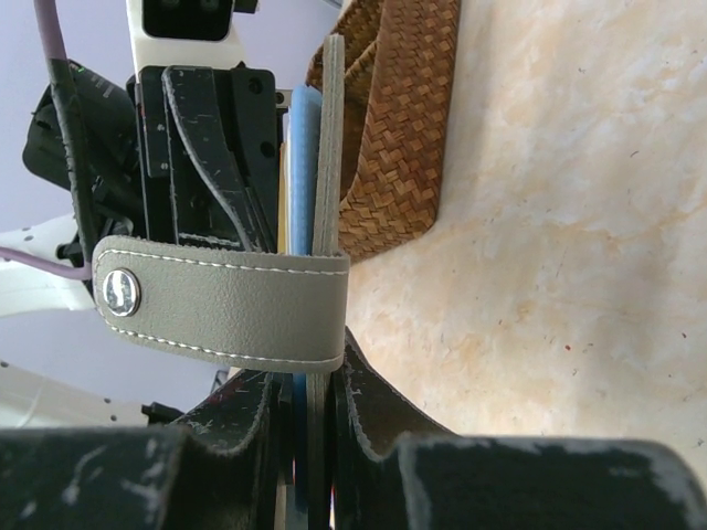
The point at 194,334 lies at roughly 8.8 cm from the camera.
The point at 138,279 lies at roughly 9.1 cm from the camera.
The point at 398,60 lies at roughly 40.0 cm from the camera.
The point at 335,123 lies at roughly 9.4 cm from the camera.
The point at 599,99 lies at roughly 28.3 cm from the camera.
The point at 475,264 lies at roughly 33.4 cm from the camera.
